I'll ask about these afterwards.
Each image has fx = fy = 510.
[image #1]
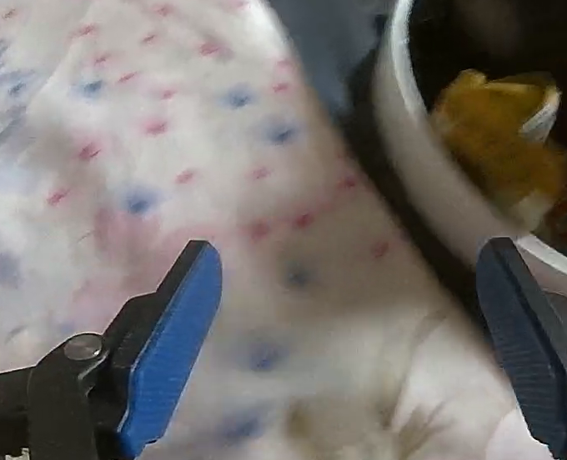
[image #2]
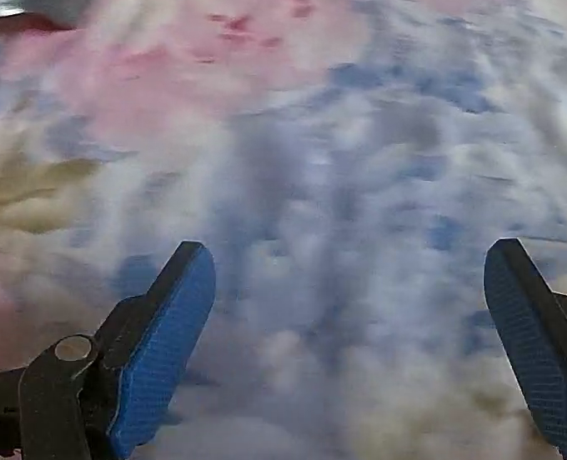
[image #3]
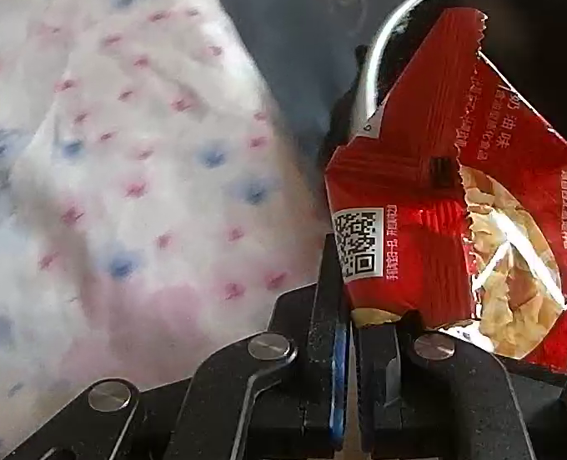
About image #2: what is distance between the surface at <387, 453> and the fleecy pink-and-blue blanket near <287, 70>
About 134 mm.
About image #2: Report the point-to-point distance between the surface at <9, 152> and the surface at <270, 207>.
Approximately 93 mm.
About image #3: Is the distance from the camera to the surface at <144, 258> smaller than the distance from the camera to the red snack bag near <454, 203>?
No.
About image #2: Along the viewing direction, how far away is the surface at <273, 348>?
About 140 mm from the camera.
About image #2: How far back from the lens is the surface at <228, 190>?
It's 160 mm away.
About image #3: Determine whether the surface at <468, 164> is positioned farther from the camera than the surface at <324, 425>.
Yes.
